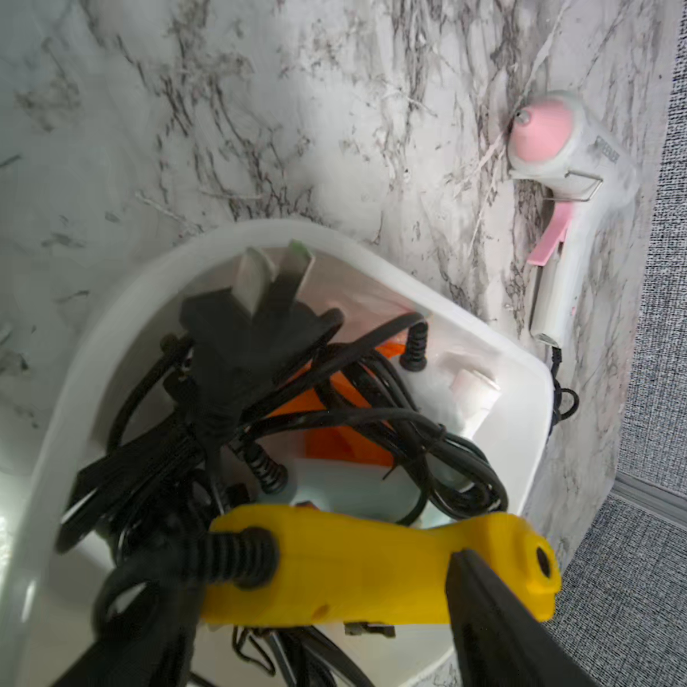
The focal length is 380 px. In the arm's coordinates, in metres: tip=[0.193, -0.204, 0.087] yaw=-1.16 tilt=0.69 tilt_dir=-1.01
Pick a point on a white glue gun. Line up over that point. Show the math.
White glue gun: pixel (564, 151)
Where the gripper would land: (194, 428)
Offset right in the image ≈ 0.211 m
Offset up in the image ≈ 0.100 m
Image right, in the arm's axes = (cos(yaw), sin(yaw)) = (cos(-1.16), sin(-1.16)) = (0.399, -0.917)
Image up, in the arm's axes = (-sin(yaw), cos(yaw)) = (0.917, 0.399)
Move = offset right * image right + offset up * image up = 0.211 * (0.399, -0.917) + 0.100 * (0.917, 0.399) = (0.176, -0.154) m
Goal = tip + move = (0.193, -0.204) + (0.176, -0.154) = (0.369, -0.358) m
Distance to move = sqrt(0.176^2 + (-0.154)^2) = 0.234 m
Lined up to begin with (within 0.02 m)? 0.234 >= 0.02, so no
